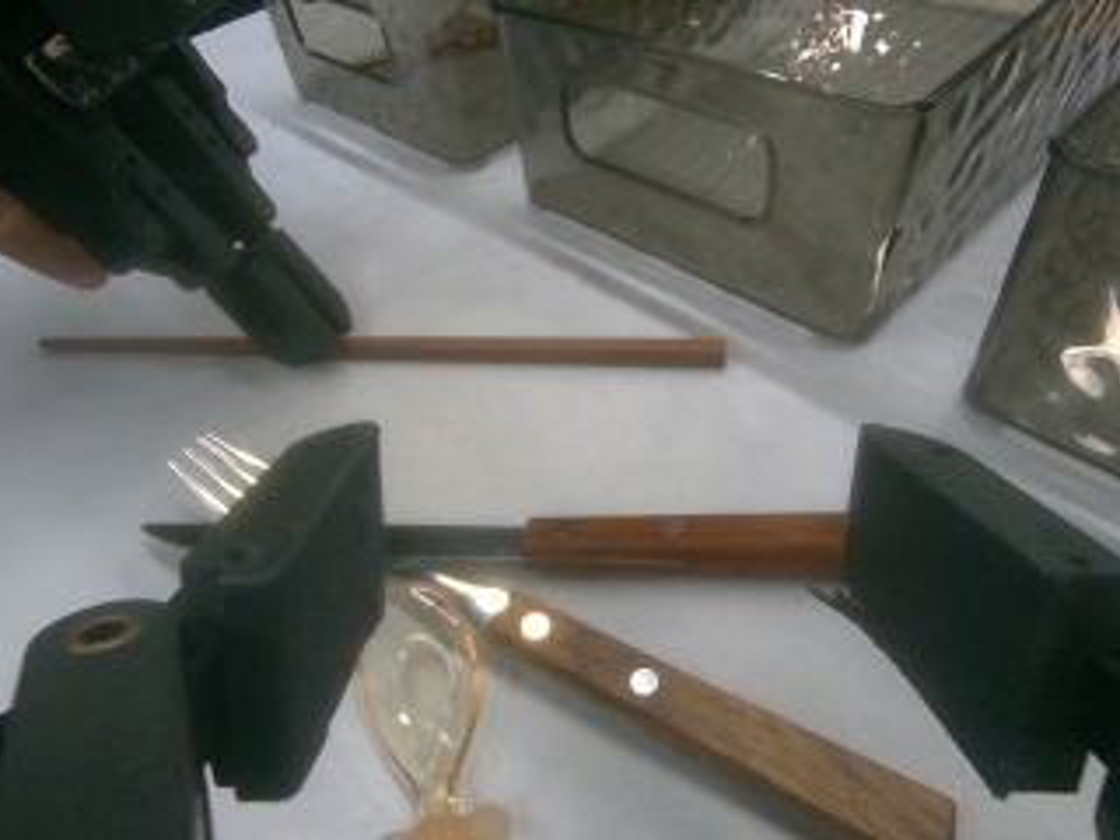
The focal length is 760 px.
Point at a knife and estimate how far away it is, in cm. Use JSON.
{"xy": [712, 544], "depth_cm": 18.0}
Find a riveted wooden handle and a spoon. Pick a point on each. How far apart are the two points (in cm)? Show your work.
Riveted wooden handle: at (852, 796), depth ≈ 14.2 cm
Spoon: at (418, 673), depth ≈ 18.0 cm
Difference in the image plane ≈ 8.8 cm
Depth difference = 18.0 - 14.2 = 3.8 cm
Total distance = √(difference in the image plane² + depth difference²) = √(8.8² + 3.8²) = 9.6 cm
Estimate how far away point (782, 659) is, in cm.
17.2
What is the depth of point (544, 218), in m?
0.301
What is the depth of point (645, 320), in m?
0.254
